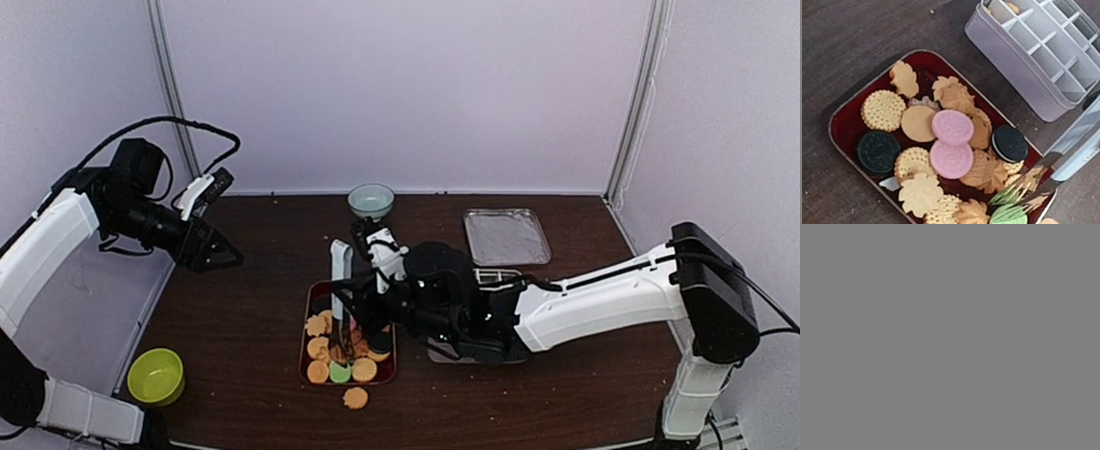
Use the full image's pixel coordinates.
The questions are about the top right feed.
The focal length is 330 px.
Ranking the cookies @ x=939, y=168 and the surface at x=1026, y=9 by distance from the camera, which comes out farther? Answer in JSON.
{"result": "surface at x=1026, y=9"}
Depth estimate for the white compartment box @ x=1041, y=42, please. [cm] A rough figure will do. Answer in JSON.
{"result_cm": 42}
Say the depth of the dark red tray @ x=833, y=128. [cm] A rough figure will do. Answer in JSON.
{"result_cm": 32}
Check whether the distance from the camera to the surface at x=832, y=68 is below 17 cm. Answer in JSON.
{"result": false}
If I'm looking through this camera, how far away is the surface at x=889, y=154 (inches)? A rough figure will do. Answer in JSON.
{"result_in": 13}
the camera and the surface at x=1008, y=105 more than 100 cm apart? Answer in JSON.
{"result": false}
